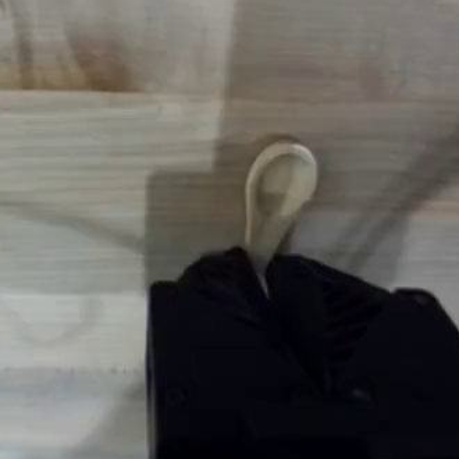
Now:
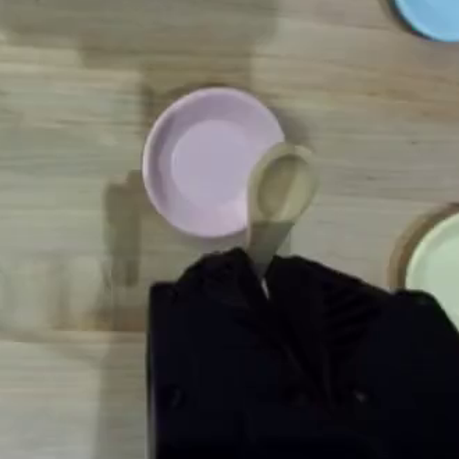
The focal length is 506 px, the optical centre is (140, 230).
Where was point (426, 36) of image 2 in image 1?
out of view
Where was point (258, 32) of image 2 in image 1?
out of view
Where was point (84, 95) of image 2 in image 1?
out of view
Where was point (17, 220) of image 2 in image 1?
out of view
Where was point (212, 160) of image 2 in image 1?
out of view
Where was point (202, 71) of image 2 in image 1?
out of view
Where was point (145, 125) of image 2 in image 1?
out of view
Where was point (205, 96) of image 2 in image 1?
out of view
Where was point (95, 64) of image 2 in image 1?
out of view
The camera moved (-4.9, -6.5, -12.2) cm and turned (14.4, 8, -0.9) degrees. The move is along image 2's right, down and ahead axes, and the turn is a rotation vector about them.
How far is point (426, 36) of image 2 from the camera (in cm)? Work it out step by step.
In image 1: out of view, so can't triangulate
Estimated depth ≈ 27.7 cm
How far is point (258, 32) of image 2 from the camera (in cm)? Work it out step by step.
In image 1: out of view, so can't triangulate
Estimated depth ≈ 26.7 cm
